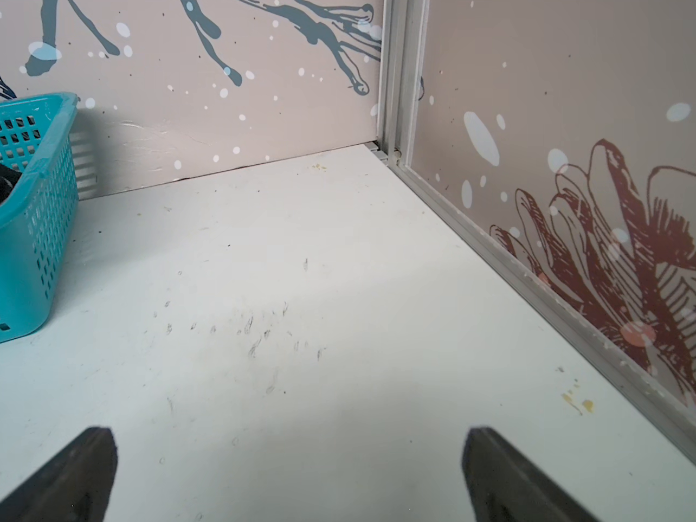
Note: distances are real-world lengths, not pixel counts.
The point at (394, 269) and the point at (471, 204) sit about 170 millimeters from each other.
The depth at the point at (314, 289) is 292 millimeters.
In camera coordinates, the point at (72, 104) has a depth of 308 millimeters.
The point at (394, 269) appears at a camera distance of 319 millimeters.
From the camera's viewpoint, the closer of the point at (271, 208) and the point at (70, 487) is the point at (70, 487).
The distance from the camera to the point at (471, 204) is 440 millimeters.
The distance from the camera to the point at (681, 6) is 237 millimeters.
